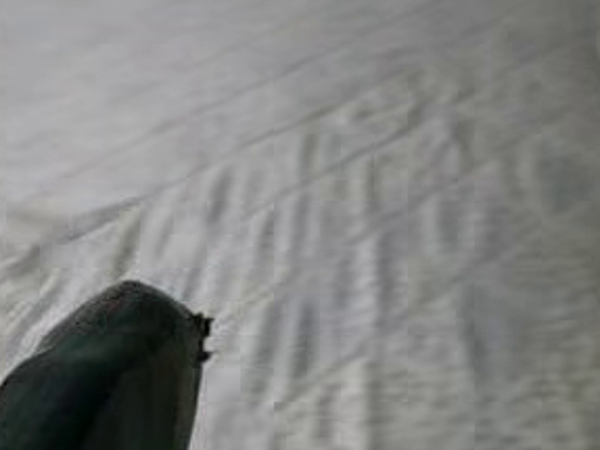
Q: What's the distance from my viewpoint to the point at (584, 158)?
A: 74.1 centimetres
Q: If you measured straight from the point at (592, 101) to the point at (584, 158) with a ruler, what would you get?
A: 9.7 centimetres
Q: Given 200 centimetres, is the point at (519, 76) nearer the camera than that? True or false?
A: True
